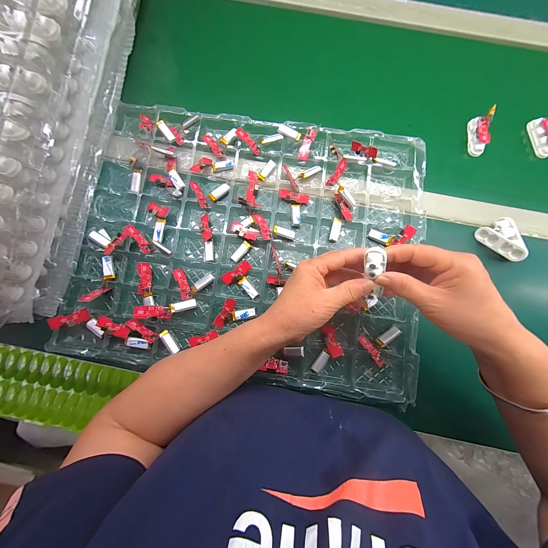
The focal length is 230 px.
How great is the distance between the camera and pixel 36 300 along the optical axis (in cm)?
30.2

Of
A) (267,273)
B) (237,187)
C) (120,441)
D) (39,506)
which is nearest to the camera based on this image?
(39,506)

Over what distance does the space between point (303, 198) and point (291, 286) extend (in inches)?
6.71

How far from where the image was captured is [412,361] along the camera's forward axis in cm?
29.6

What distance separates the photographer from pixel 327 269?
0.241 meters

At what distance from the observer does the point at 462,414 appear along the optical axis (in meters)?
0.294

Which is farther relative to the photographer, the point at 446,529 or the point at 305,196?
the point at 305,196

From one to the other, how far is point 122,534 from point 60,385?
0.917 feet

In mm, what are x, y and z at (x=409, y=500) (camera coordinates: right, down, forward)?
(110, 184, 187)

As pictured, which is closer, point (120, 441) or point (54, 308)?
point (120, 441)

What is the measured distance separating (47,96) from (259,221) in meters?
0.280

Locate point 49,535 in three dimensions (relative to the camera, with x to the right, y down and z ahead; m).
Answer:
(-0.149, 0.174, 0.153)

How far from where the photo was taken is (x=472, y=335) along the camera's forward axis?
0.653ft

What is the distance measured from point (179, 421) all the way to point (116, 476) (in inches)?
2.32

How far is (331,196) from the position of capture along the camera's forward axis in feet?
1.145

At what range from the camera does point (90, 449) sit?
21.8 cm

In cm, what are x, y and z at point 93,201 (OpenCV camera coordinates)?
(-26.4, -10.6, 33.6)

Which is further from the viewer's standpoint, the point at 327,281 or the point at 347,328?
the point at 347,328

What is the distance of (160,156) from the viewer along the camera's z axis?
1.169 feet

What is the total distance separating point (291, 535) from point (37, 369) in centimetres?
39.7

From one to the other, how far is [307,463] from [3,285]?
390 mm

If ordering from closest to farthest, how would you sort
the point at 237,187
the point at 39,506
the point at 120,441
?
1. the point at 39,506
2. the point at 120,441
3. the point at 237,187

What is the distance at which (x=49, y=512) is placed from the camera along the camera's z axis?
16.8cm
